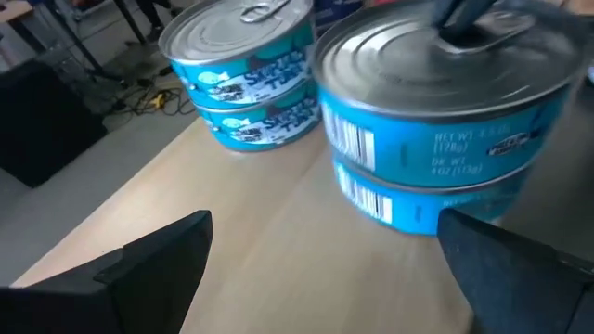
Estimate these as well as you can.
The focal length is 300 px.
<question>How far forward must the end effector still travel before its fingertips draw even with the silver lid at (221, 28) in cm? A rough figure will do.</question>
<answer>8 cm</answer>
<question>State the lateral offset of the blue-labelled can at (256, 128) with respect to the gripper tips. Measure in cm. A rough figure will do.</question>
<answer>left by 3 cm</answer>
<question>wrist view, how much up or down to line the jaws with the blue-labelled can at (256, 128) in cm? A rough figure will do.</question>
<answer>up by 2 cm</answer>
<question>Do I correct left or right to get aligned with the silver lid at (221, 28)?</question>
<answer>left</answer>
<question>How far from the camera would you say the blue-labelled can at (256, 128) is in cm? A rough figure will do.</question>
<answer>16 cm</answer>
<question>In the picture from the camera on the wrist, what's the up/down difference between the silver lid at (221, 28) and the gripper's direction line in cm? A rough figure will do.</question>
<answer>up by 7 cm</answer>
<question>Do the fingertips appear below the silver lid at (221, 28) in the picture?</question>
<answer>yes</answer>
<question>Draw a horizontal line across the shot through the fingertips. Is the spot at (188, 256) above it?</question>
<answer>no</answer>
